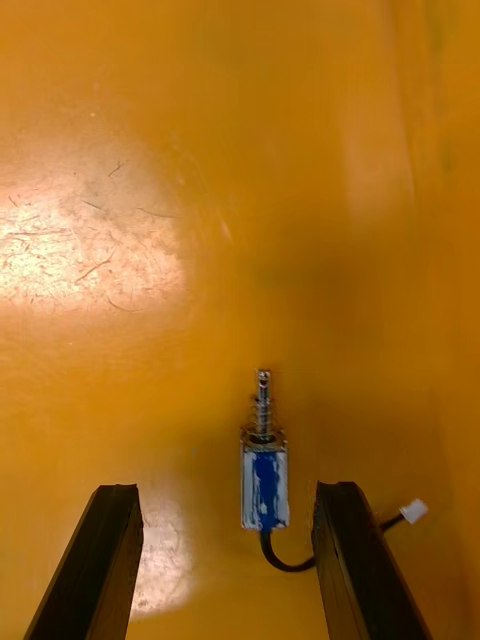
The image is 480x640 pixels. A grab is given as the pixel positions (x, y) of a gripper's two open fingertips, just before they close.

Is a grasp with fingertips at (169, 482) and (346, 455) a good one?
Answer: Yes

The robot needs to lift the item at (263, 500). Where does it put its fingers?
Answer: [[206, 488], [312, 472]]

